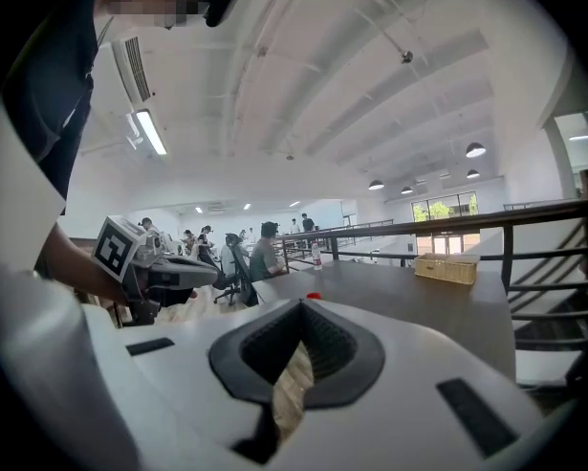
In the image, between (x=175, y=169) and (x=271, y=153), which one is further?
(x=271, y=153)

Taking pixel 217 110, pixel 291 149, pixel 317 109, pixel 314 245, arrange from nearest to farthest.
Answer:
pixel 314 245, pixel 217 110, pixel 317 109, pixel 291 149

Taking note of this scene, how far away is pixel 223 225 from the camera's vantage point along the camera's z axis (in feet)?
17.542

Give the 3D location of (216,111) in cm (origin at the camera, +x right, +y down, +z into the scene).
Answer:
(-157.7, -246.5, 215.4)

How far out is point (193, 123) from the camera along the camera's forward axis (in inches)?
88.10

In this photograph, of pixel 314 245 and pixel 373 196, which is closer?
pixel 314 245

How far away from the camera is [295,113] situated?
2.633m

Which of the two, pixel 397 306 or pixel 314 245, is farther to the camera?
pixel 314 245

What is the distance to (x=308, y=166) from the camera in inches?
189.11

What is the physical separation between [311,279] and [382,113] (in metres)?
4.332

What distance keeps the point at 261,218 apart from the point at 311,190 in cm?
225.0

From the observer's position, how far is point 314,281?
888 mm

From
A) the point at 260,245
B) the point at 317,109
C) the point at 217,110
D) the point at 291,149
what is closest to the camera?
the point at 260,245

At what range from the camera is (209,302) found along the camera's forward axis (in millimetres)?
2388

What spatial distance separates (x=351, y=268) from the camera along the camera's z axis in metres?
1.017

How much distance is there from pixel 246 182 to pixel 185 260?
4327 mm

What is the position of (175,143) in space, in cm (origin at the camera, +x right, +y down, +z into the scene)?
(-280.5, -213.7, 248.7)

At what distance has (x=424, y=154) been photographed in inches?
144.76

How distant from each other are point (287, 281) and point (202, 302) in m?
2.472

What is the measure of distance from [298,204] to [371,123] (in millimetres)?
3637

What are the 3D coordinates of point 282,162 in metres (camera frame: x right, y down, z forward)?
(-0.389, -2.403, 4.425)

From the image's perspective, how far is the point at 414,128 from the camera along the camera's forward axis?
2773mm

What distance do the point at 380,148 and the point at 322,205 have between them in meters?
3.017
